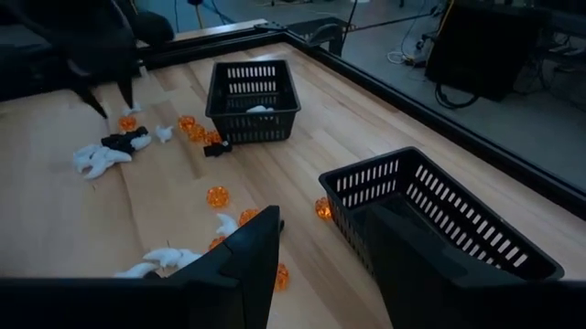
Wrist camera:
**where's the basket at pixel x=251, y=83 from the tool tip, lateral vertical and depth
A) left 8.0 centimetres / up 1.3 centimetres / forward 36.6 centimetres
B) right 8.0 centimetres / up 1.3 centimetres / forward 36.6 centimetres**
A

